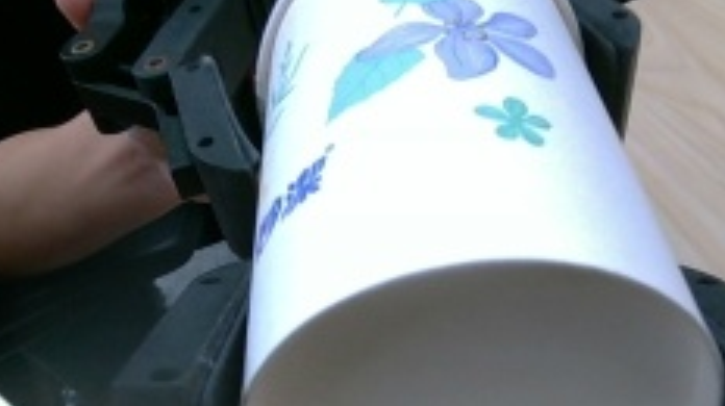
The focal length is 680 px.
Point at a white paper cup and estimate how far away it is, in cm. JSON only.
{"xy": [485, 370], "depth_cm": 6.2}
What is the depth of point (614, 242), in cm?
5.8
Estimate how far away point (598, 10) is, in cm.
13.4
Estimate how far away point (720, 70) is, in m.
0.37
